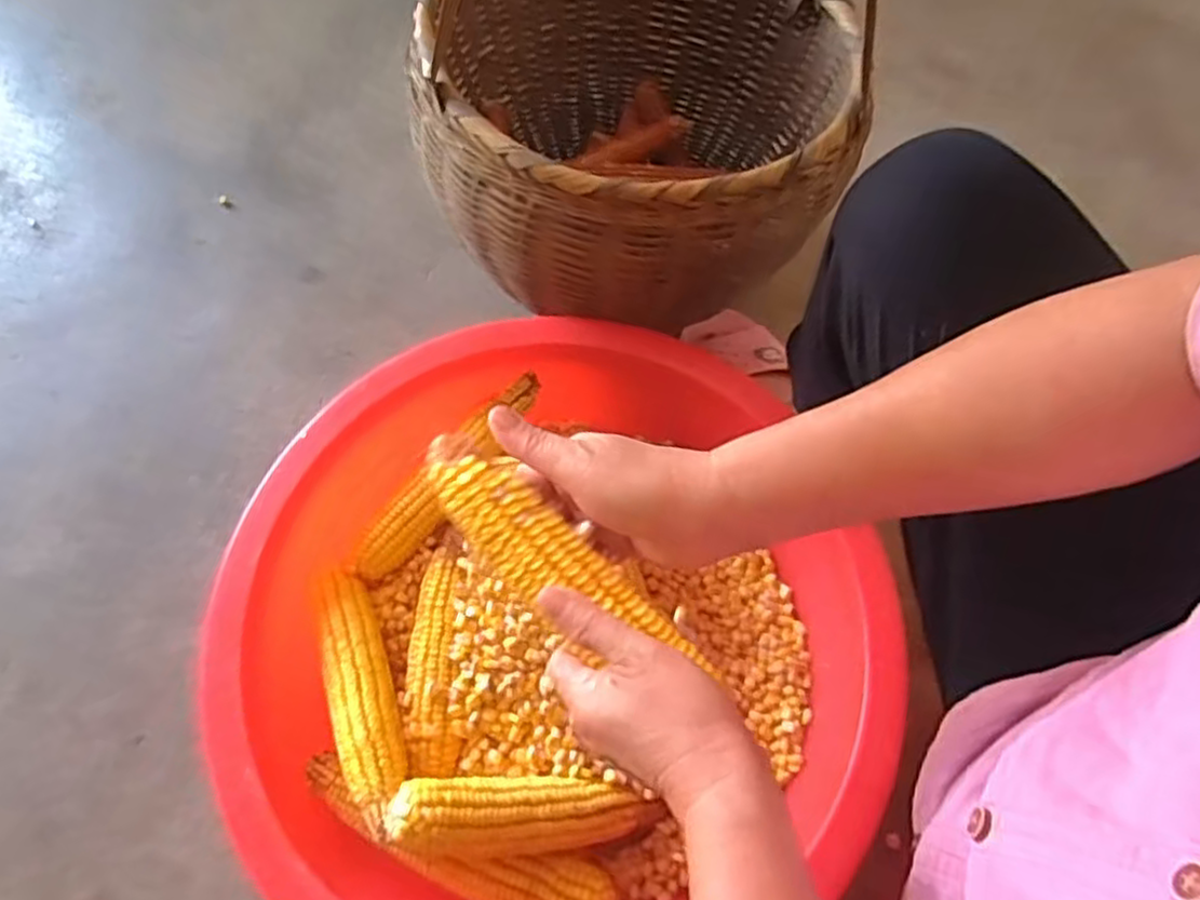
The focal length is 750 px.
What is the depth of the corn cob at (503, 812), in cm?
54.2
